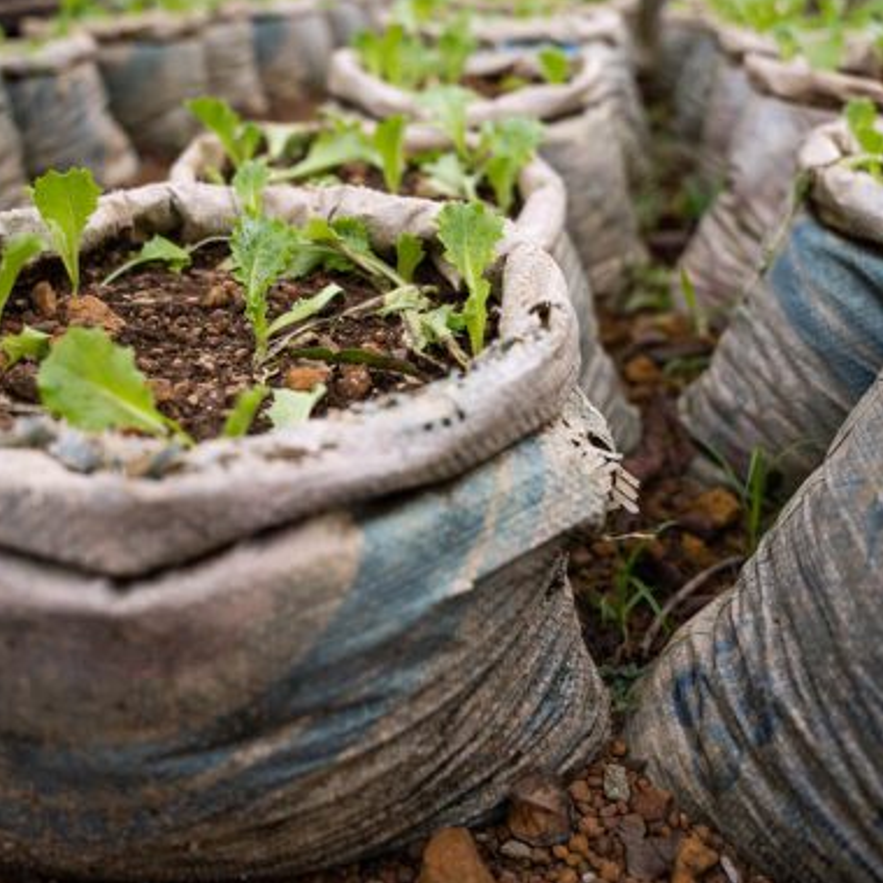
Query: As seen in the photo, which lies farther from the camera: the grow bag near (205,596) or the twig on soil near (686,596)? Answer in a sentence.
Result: Of the grow bag near (205,596) and the twig on soil near (686,596), the one sitting further away is the twig on soil.
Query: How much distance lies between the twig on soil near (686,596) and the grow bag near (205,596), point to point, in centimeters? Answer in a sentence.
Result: The real-world distance between the twig on soil near (686,596) and the grow bag near (205,596) is approximately 37 cm.
